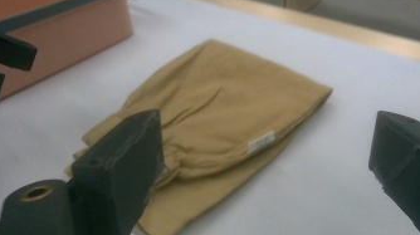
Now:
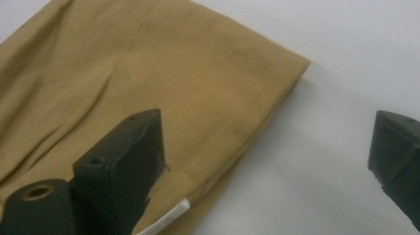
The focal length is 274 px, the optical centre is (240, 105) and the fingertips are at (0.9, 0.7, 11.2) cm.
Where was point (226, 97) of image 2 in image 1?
[286, 101]
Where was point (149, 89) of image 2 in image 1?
[241, 96]
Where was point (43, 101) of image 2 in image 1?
[181, 95]
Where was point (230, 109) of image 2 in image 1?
[290, 105]
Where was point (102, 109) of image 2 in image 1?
[215, 103]
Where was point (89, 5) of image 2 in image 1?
[209, 54]
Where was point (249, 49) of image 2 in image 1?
[299, 81]
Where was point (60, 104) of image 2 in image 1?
[191, 98]
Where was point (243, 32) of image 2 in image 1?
[296, 73]
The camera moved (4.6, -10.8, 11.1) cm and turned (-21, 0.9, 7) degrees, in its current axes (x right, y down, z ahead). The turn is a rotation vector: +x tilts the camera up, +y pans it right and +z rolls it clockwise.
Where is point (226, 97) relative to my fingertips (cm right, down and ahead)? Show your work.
In image 1: (286, 101)
Lens distortion: small
With the camera's turn undone = (286, 101) rotated by (21, -0.9, -7) degrees = (278, -10)
Shift in y = -10 - 97 = -107 px
Pixels from centre = -10 - 105 = -115 px
Depth = (focal length × move down - pixels from centre × move ahead) / shift = (274 × (-10.8) - (-115) × 11.1) / (-107) = (-2959.2 - (-1276.5)) / (-107) = -1682.7 / (-107) = 15.7 cm
Right of the camera = (x - centre x) × depth / focal length = (226 - 240) × 15.7 / 274 = -0.8 cm
Down from the camera = (y - centre y) × depth / focal length = (97 - 105) × 15.7 / 274 = -0.5 cm
From the fingertips = (right, down, depth) - fingertips = (-0.8, -0.5, 15.7) - (0.9, 0.7, 11.2) = (-1.7, -1.2, 4.5) cm
If I closed now, would that point be between the fingertips? no
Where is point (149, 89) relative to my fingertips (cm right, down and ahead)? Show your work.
In image 1: (241, 96)
Lens distortion: small
With the camera's turn undone = (241, 96) rotated by (21, -0.9, -7) degrees = (229, -10)
Shift in y = -10 - 89 = -99 px
Pixels from centre = -10 - 105 = -115 px
Depth = (focal length × move down - pixels from centre × move ahead) / shift = (274 × (-10.8) - (-115) × 11.1) / (-99) = (-2959.2 - (-1276.5)) / (-99) = -1682.7 / (-99) = 17.0 cm
Right of the camera = (x - centre x) × depth / focal length = (149 - 240) × 17.0 / 274 = -5.6 cm
Down from the camera = (y - centre y) × depth / focal length = (89 - 105) × 17.0 / 274 = -1.0 cm
From the fingertips = (right, down, depth) - fingertips = (-5.6, -1.0, 17.0) - (0.9, 0.7, 11.2) = (-6.5, -1.7, 5.8) cm
If I closed now, would that point be between the fingertips? no
